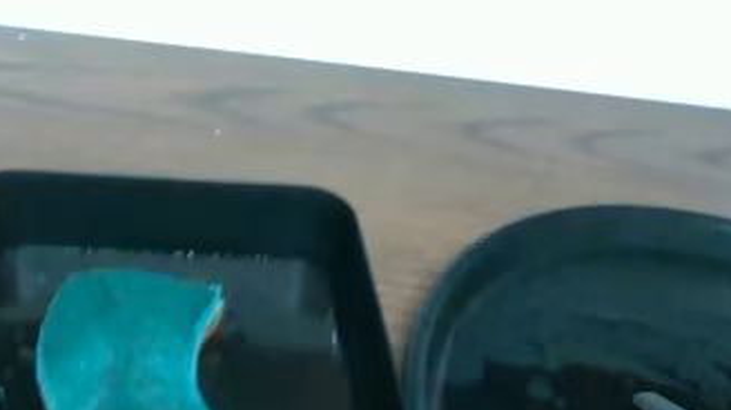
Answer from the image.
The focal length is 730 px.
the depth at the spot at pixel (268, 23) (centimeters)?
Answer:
58.7 cm
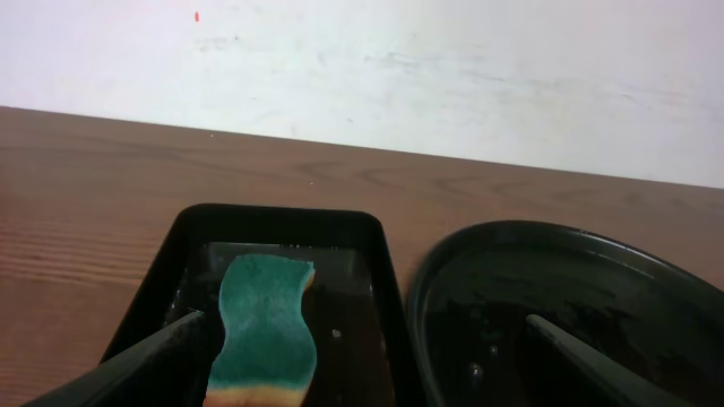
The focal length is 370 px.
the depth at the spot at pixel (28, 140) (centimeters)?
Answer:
48.1 cm
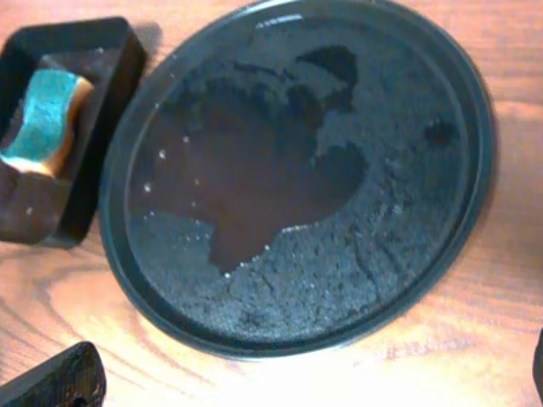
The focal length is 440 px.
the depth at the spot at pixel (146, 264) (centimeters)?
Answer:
41.1 cm
